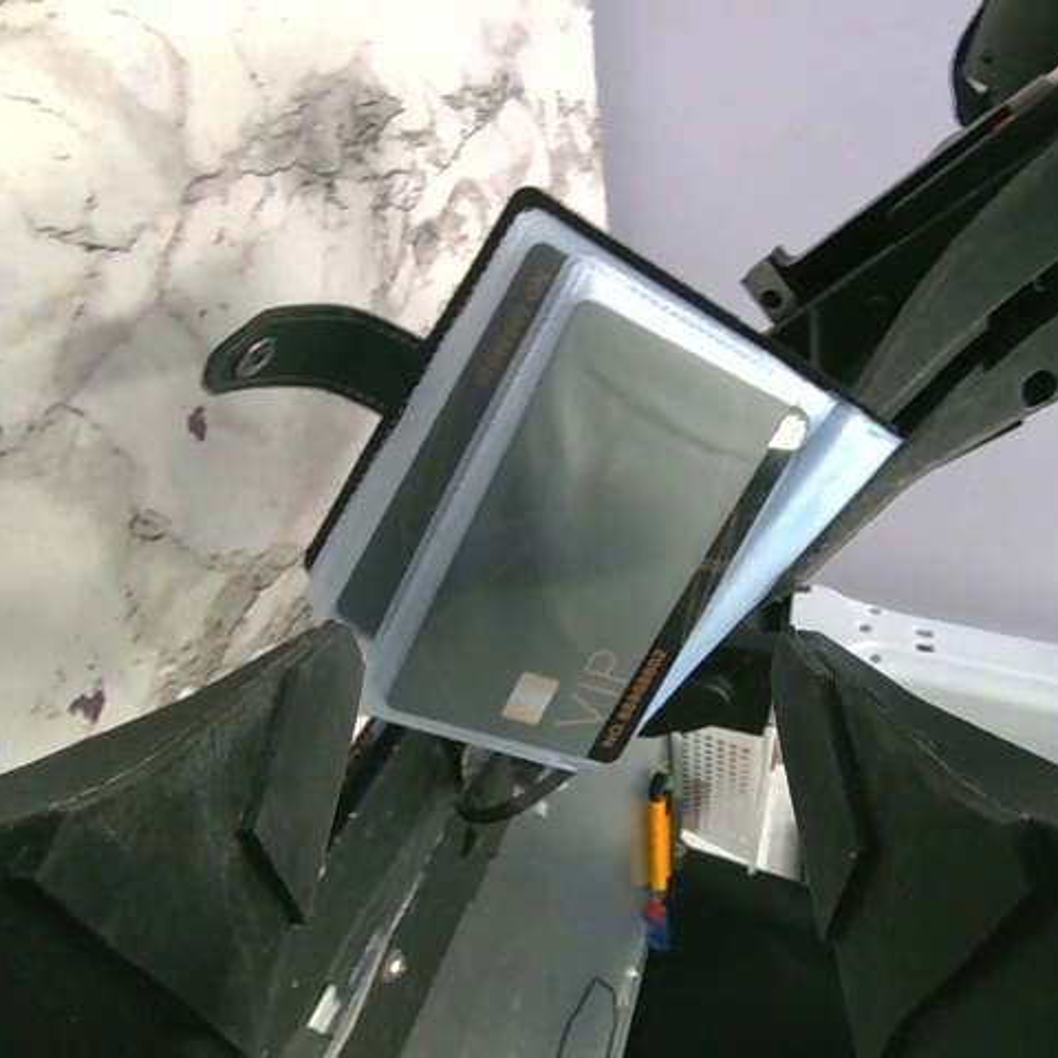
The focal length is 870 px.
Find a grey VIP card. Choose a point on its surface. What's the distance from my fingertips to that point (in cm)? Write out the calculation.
Where the fingertips would meet: pixel (563, 649), depth ≈ 14.9 cm
Grey VIP card: pixel (635, 450), depth ≈ 16.2 cm
Forward = object depth − fingertip depth = 16.2 − 14.9 = 1.3 cm
Right of the fingertips ≈ 1.3 cm
Down from the fingertips ≈ -3.5 cm
Distance = √(forward² + right² + down²) = √(1.3² + 1.3² + (-3.5)²) = 4.0 cm
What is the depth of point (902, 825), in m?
0.086
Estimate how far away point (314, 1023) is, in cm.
31.2
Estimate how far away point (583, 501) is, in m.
0.164
